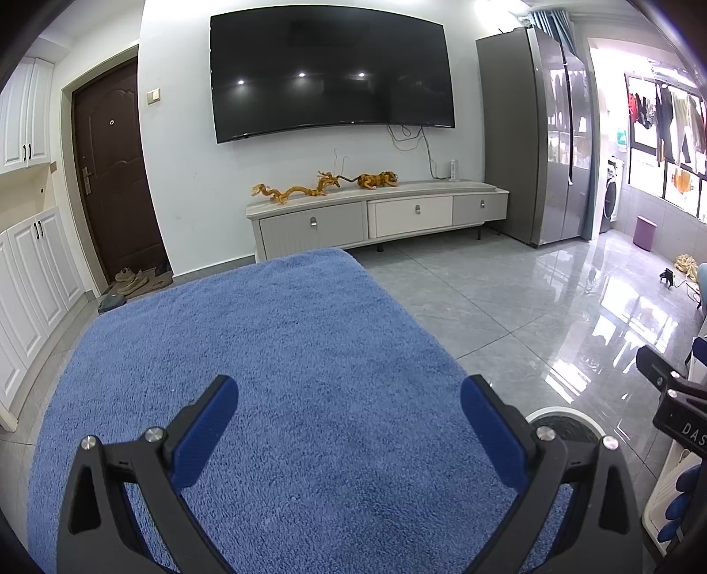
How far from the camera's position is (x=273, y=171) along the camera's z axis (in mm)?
1413

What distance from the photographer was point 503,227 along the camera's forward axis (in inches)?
74.62

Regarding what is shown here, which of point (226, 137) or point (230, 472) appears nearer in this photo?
point (230, 472)

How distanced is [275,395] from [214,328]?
161mm

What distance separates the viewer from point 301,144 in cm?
138.6

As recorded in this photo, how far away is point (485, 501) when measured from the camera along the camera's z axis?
13.5 centimetres

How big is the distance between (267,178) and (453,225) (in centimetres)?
122.5

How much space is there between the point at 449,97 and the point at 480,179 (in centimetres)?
74.9

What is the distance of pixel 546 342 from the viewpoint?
0.871 meters

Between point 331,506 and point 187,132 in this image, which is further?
point 187,132

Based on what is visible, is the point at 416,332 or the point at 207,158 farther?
the point at 207,158

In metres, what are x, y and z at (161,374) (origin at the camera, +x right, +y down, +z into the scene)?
(-0.234, 0.096, 0.268)

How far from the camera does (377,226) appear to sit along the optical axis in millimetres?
1511

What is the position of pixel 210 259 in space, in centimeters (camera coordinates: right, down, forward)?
(-87.3, -23.5, 153.0)

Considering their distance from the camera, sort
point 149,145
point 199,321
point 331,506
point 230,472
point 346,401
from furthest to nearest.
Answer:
1. point 149,145
2. point 199,321
3. point 346,401
4. point 230,472
5. point 331,506

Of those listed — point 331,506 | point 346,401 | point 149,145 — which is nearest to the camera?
point 331,506

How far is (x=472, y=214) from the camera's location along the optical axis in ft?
5.539

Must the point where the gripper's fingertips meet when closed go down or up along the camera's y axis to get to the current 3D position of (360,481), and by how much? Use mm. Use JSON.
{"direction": "down", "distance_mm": 100}

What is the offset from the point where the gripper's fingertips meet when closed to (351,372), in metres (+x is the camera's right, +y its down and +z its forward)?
(0.002, 0.040, 0.132)

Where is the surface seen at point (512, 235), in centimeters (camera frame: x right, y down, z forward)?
(128.2, -48.6, 181.9)

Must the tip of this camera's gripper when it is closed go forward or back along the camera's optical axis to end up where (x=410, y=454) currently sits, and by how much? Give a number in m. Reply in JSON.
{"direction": "forward", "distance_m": 0.051}

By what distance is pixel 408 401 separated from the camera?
22.8 centimetres

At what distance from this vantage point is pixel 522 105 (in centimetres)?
125.2

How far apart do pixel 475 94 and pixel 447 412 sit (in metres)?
2.328

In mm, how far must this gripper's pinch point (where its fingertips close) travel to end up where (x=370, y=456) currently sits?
105

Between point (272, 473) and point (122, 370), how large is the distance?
27.8 cm

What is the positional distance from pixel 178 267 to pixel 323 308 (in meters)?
1.551
